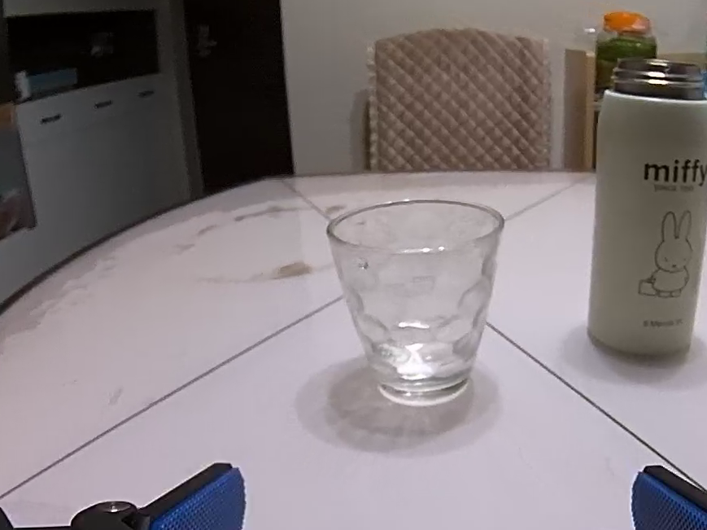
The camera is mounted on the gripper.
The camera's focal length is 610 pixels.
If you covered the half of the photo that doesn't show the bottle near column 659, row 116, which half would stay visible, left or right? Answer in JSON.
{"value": "right"}
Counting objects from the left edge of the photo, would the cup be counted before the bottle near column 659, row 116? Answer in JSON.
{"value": "yes"}
